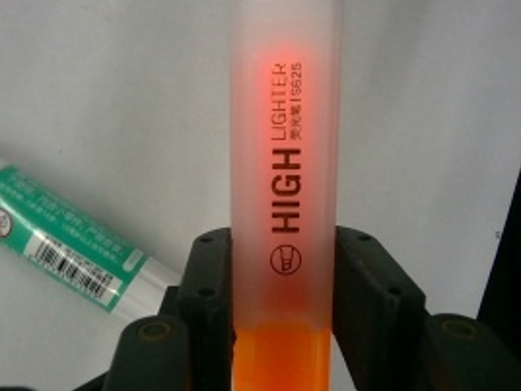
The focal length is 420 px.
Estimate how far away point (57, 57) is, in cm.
15.8
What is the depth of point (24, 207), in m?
0.135
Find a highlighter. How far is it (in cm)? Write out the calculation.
Location: (284, 69)
Endpoints: (232, 233), (333, 233)
Apparent size = 333 - 232 = 101 px
True size: about 1.9 cm
Distance from the camera = focal length * true size / apparent size = 420 * 1.9 / 101 = 7.9 cm
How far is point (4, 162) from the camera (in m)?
0.141
